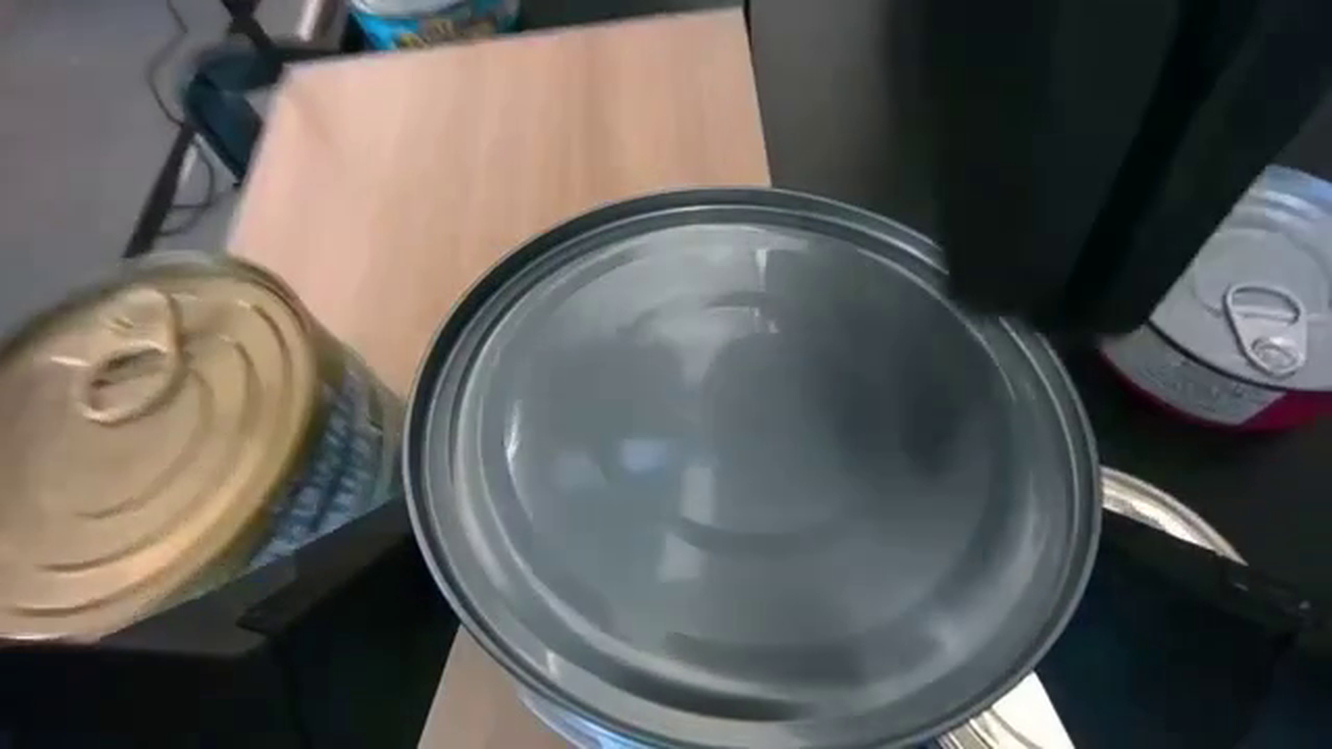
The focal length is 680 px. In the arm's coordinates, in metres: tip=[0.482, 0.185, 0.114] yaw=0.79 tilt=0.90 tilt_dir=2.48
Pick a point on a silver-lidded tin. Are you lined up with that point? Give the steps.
Silver-lidded tin: at (754, 458)
Spot straight below the gripper: (734, 498)
Gap right in the image ≈ 0.004 m
Gap up in the image ≈ -0.004 m
Image right, in the arm's axes = (cos(yaw), sin(yaw)) = (cos(0.79), sin(0.79)) = (0.704, 0.710)
Image up, in the arm's axes = (-sin(yaw), cos(yaw)) = (-0.710, 0.704)
Move = gap right × image right + gap up × image up = 0.004 × (0.704, 0.710) + (-0.004) × (-0.710, 0.704) = (0.006, 0.000) m
Goal = tip + move = (0.482, 0.185) + (0.006, 0.000) = (0.488, 0.185) m
Distance to move = √(0.006² + 0.000²) = 0.006 m
Lined up (within 0.02 m)? 0.006 < 0.02, so yes
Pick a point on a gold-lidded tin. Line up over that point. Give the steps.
Gold-lidded tin: at (144, 450)
Spot straight below the gripper: (734, 498)
Gap right in the image ≈ -0.108 m
Gap up in the image ≈ 0.013 m
Image right, in the arm's axes = (cos(yaw), sin(yaw)) = (cos(0.79), sin(0.79)) = (0.704, 0.710)
Image up, in the arm's axes = (-sin(yaw), cos(yaw)) = (-0.710, 0.704)
Move = gap right × image right + gap up × image up = -0.108 × (0.704, 0.710) + 0.013 × (-0.710, 0.704) = (-0.085, -0.068) m
Goal = tip + move = (0.482, 0.185) + (-0.085, -0.068) = (0.397, 0.117) m
Distance to move = √((-0.085)² + (-0.068)²) = 0.109 m
Already lined up (within 0.02 m)? 0.109 ≥ 0.02, so no
